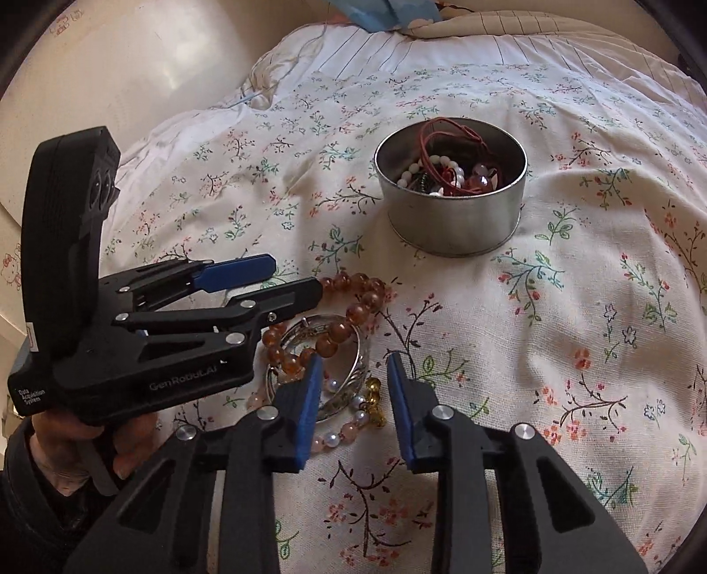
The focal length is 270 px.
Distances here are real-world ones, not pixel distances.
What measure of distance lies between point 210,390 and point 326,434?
2.44 inches

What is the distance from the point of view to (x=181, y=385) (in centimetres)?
7.5

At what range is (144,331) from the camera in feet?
0.289

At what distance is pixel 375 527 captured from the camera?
7.6cm

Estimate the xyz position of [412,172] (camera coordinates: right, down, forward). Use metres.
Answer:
(0.042, -0.091, 0.182)

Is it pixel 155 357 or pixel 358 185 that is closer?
pixel 155 357

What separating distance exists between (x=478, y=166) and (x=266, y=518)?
207 mm

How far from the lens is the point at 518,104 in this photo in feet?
0.618

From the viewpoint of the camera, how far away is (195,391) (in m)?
0.078

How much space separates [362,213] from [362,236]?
19 millimetres

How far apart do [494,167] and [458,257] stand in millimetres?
75

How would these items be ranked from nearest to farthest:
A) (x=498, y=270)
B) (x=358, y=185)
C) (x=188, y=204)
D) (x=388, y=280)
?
(x=498, y=270) → (x=388, y=280) → (x=358, y=185) → (x=188, y=204)

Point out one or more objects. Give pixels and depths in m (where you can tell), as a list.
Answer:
- silver bangle (349,398)
- pink-and-pearl strand (340,435)
- round metal tin (455,225): 0.138 m
- amber bead bracelet (354,309)

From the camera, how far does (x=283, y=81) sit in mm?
477

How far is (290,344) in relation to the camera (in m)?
0.161

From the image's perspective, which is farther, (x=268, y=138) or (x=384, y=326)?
(x=268, y=138)

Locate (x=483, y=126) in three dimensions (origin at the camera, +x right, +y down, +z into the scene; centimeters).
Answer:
(9.3, -12.2, 15.2)

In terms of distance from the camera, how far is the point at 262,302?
0.125 meters
